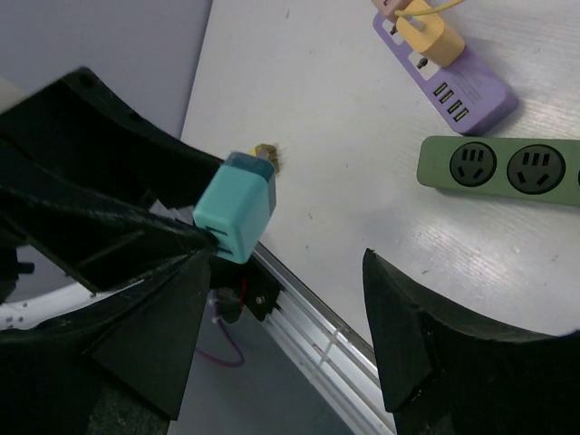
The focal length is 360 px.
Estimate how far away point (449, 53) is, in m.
0.287
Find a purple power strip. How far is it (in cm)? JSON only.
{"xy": [478, 100], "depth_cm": 28.7}
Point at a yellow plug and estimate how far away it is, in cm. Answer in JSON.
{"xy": [436, 41], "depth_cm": 27.0}
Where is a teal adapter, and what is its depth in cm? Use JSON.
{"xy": [234, 208], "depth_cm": 16.9}
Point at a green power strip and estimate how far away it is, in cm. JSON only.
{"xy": [536, 169], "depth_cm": 25.7}
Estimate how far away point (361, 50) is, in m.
0.404
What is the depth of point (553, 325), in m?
0.275
